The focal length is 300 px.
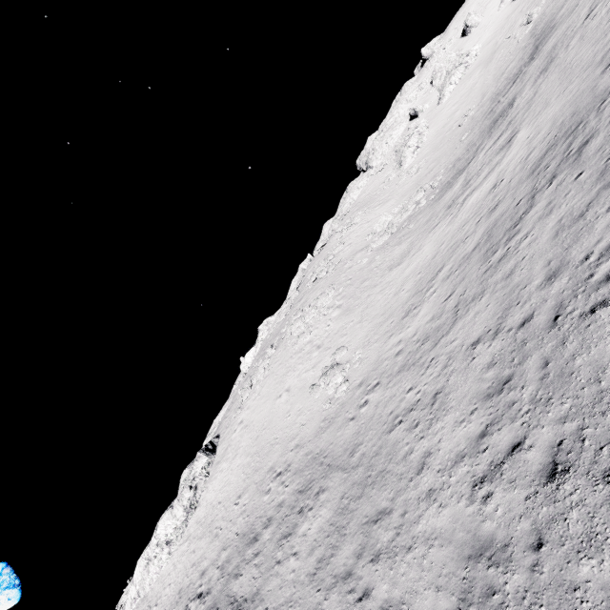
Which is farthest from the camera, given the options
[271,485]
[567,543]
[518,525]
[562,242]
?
[271,485]

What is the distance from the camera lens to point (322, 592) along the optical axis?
10.0 metres

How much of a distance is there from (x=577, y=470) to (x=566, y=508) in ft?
2.39

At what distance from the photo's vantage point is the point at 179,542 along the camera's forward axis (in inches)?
1093

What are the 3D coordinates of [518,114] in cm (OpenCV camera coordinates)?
(1603, -1424, 2284)

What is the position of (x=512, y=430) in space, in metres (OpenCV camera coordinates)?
(5.18, 3.13, 7.62)

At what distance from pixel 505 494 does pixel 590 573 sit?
2.03 metres

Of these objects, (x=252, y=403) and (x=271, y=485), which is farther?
(x=252, y=403)

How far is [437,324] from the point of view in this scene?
1470 centimetres

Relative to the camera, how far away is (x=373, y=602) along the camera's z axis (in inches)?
318

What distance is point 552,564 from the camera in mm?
5254

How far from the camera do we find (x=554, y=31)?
1126 inches

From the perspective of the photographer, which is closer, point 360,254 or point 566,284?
point 566,284

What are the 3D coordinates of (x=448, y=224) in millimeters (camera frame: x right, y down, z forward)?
(10332, -5801, 21969)

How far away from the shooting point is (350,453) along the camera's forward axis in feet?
47.0

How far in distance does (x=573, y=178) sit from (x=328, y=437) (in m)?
16.2

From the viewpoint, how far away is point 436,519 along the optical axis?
7.99 metres

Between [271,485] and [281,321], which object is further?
[281,321]

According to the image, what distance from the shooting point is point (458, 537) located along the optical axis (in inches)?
282

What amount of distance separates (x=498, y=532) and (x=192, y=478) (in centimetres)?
3216

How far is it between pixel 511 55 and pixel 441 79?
2110cm

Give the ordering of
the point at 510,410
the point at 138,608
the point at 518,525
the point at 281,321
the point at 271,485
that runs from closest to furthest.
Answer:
the point at 518,525, the point at 510,410, the point at 271,485, the point at 138,608, the point at 281,321

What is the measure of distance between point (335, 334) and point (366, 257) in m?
10.4
